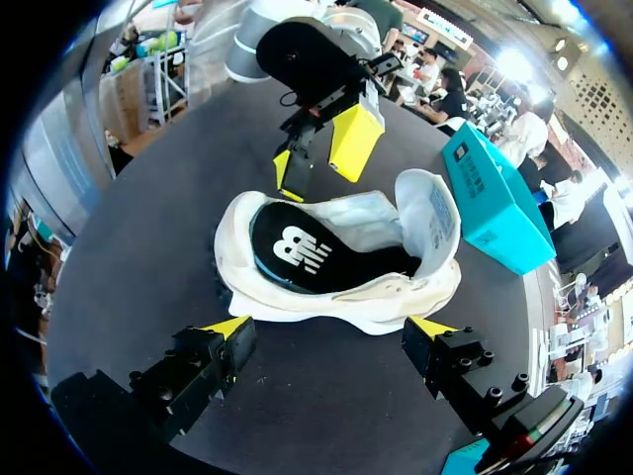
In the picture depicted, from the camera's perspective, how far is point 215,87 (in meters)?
0.575

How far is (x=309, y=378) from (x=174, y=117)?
7.477 feet

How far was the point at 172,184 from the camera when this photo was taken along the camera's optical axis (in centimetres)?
22.7

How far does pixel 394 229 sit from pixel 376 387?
17.7 centimetres

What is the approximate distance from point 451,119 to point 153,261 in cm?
191.4

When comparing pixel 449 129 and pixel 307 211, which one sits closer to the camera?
pixel 307 211

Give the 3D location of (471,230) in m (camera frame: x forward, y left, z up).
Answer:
(0.352, -0.285, 0.027)

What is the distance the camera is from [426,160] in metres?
0.475

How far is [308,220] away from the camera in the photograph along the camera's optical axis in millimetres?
164

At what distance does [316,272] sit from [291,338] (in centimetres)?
8.7

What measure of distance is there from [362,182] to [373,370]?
284 mm

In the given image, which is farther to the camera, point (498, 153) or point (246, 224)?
point (498, 153)

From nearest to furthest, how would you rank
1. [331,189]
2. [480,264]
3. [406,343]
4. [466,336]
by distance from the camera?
1. [466,336]
2. [406,343]
3. [331,189]
4. [480,264]

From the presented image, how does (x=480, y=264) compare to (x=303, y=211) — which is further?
(x=480, y=264)

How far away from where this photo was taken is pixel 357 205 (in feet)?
0.566

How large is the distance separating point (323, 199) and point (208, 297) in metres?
0.200

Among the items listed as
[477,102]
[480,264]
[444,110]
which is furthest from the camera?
[477,102]

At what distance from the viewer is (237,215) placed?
0.115 metres

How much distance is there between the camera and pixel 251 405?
14.8 cm

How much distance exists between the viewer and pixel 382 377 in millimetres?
200

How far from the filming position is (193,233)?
0.689 ft

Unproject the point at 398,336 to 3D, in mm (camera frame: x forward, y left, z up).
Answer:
(230, -84, -116)

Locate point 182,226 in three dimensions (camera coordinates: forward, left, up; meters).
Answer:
(0.208, 0.181, 0.021)
